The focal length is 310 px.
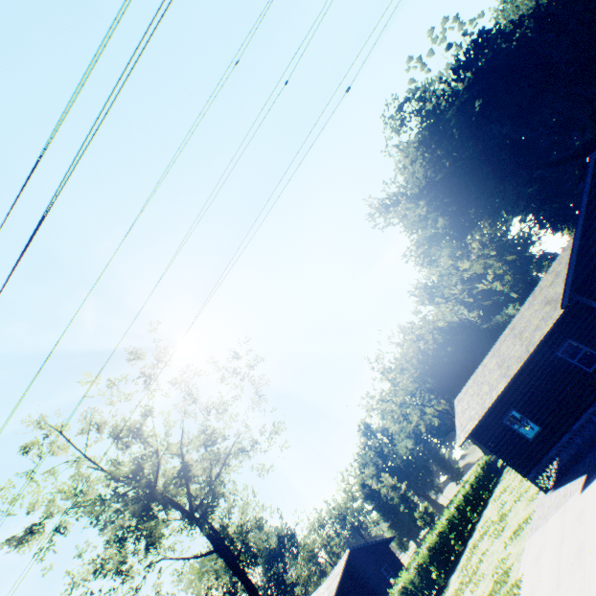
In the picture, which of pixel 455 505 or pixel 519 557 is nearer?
pixel 519 557

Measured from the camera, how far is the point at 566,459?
18.4 m

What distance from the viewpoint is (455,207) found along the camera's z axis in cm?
3728

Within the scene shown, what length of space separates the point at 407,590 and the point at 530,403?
684 inches

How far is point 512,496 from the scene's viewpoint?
24270mm

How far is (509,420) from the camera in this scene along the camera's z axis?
24.0 meters

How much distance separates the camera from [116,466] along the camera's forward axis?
58.3 feet

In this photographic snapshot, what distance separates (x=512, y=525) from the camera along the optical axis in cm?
1867

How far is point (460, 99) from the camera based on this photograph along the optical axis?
32116 mm

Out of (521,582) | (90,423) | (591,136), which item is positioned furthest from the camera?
(591,136)

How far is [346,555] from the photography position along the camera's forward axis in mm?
30458

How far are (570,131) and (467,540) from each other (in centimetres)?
4648

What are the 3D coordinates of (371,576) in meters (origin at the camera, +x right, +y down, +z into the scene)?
(7.24, 27.45, 30.04)

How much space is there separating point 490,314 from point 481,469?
2601cm

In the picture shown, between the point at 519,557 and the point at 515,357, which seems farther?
the point at 515,357

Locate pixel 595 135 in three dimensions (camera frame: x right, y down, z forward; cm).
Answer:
(3318, -1810, 3466)

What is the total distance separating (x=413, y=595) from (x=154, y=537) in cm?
1944

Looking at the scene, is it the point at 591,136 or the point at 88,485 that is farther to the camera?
the point at 591,136

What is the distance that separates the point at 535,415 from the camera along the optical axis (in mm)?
17591

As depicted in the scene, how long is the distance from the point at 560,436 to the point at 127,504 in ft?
83.3

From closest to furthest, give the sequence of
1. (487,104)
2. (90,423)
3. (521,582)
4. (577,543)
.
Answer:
1. (577,543)
2. (521,582)
3. (90,423)
4. (487,104)

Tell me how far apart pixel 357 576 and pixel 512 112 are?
47994mm

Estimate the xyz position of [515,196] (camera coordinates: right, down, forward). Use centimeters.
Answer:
(2784, -1295, 3969)
